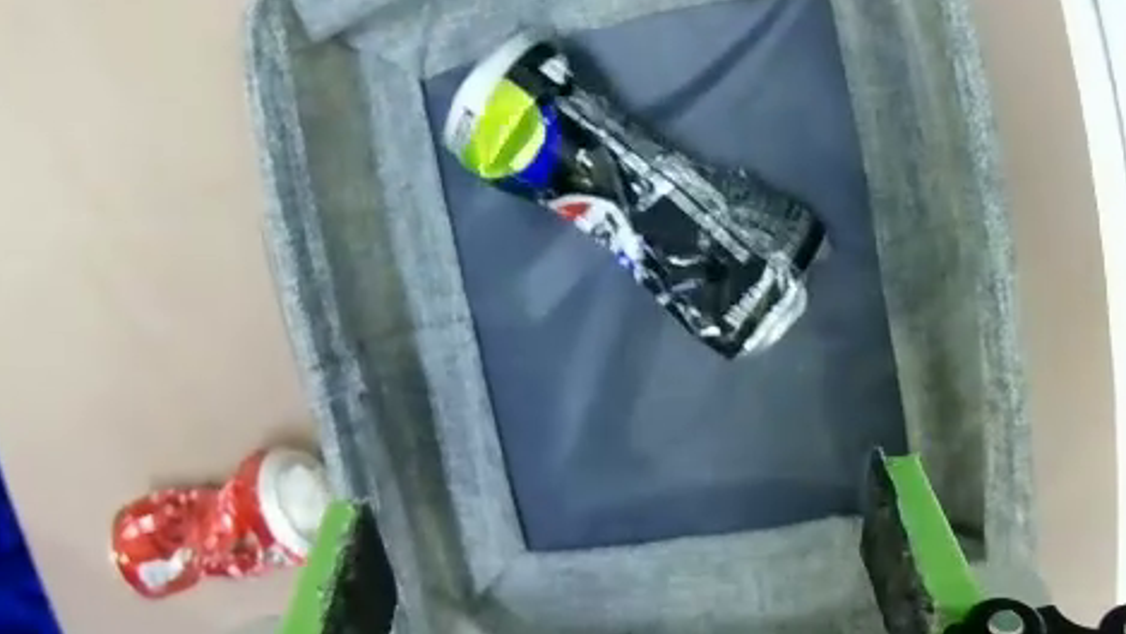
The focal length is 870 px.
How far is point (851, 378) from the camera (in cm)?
31.4
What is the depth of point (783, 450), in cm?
32.4
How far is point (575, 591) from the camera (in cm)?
34.5
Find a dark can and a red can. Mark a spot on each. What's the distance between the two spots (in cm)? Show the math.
Dark can: at (637, 200), depth ≈ 27.8 cm
Red can: at (214, 531), depth ≈ 36.0 cm
Gap in the image plane ≈ 23.3 cm
Depth gap = 36.0 - 27.8 = 8.2 cm
Straight-line distance = √(gap in the image plane² + depth gap²) = √(23.3² + 8.2²) = 24.7 cm
